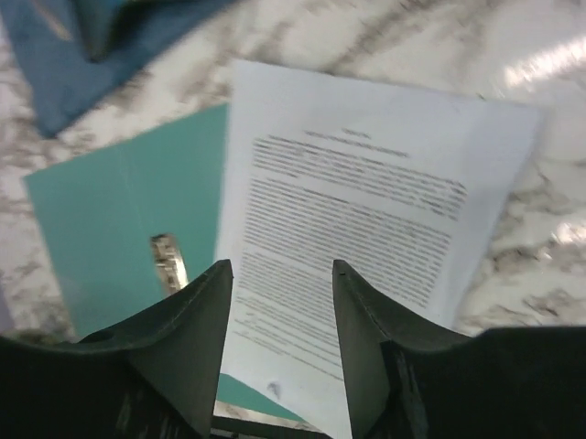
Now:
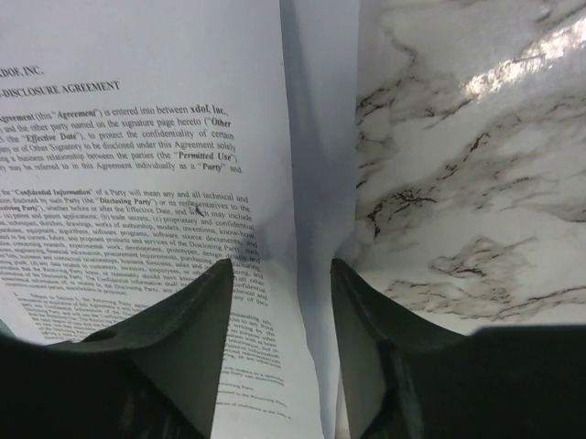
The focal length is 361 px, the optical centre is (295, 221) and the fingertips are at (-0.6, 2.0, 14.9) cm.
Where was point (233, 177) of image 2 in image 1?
[448, 221]
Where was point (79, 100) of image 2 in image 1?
[379, 155]
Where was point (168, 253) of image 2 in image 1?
[374, 253]
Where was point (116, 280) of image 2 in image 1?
[325, 260]
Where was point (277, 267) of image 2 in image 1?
[443, 283]
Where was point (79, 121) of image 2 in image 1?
[372, 165]
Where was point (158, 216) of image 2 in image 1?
[383, 229]
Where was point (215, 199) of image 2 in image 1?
[428, 230]
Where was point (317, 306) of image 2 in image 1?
[449, 315]
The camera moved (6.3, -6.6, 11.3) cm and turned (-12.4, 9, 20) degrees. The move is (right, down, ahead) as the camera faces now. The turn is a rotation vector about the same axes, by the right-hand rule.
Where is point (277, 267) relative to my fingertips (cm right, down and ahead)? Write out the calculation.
In image 1: (443, 283)
Lens distortion: small
Corrected for the turn = (443, 283) rotated by (12.4, -9, -20) degrees = (379, 163)
Parallax in y = 163 − 267 = -104 px
Pixels from centre = 163 − 221 = -58 px
Depth = (focal length × move down − pixels from centre × move ahead) ÷ parallax = (361 × (-6.6) − (-58) × 11.3) ÷ (-104) = (-2382.6 − (-655.4)) ÷ (-104) = -1727.2 ÷ (-104) = 16.6 cm
Right of the camera = (x − centre x) × depth ÷ focal length = (277 − 295) × 16.6 ÷ 361 = -0.8 cm
Down from the camera = (y − centre y) × depth ÷ focal length = (267 − 221) × 16.6 ÷ 361 = 2.1 cm
From the fingertips = (right, down, depth) − fingertips = (-0.8, 2.1, 16.6) − (-0.6, 2.0, 14.9) = (-0.2, 0.1, 1.7) cm
Between the fingers? maybe
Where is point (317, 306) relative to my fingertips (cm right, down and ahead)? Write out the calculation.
In image 1: (449, 315)
Lens distortion: small
Corrected for the turn = (449, 315) rotated by (12.4, -9, -20) degrees = (392, 189)
Parallax in y = 189 − 306 = -117 px
Pixels from centre = 189 − 221 = -32 px
Depth = (focal length × move down − pixels from centre × move ahead) ÷ parallax = (361 × (-6.6) − (-32) × 11.3) ÷ (-117) = (-2382.6 − (-361.6)) ÷ (-117) = -2021 ÷ (-117) = 17.3 cm
Right of the camera = (x − centre x) × depth ÷ focal length = (317 − 295) × 17.3 ÷ 361 = 1.1 cm
Down from the camera = (y − centre y) × depth ÷ focal length = (306 − 221) × 17.3 ÷ 361 = 4.1 cm
From the fingertips = (right, down, depth) − fingertips = (1.1, 4.1, 17.3) − (-0.6, 2.0, 14.9) = (1.7, 2.1, 2.4) cm
Between the fingers? no
